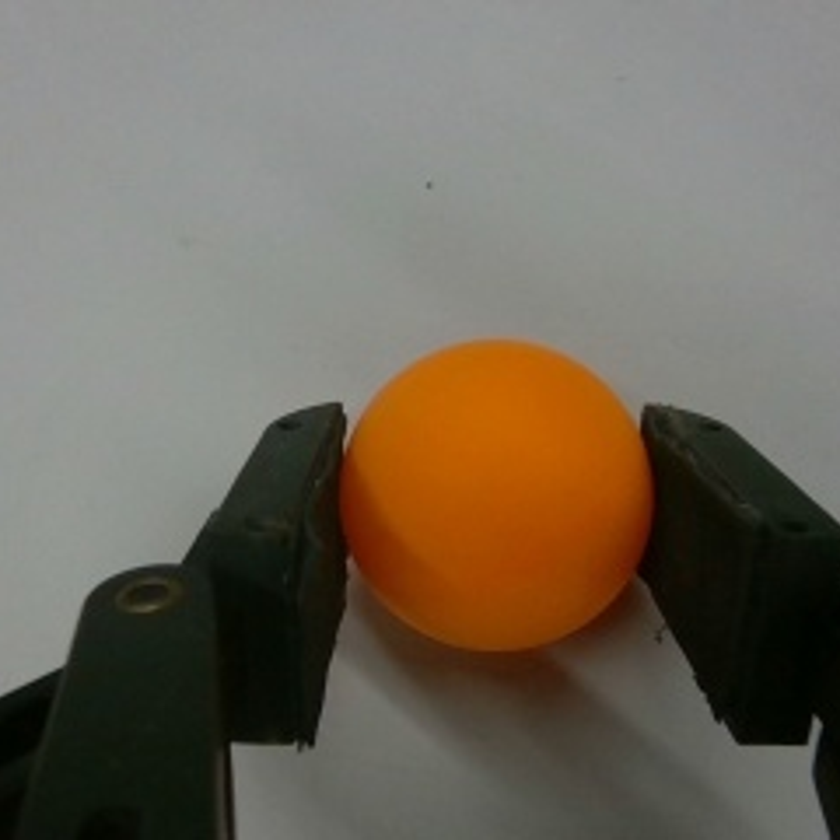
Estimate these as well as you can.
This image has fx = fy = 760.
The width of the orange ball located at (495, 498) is 3.5 centimetres.
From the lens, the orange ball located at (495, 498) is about 8.0 centimetres away.
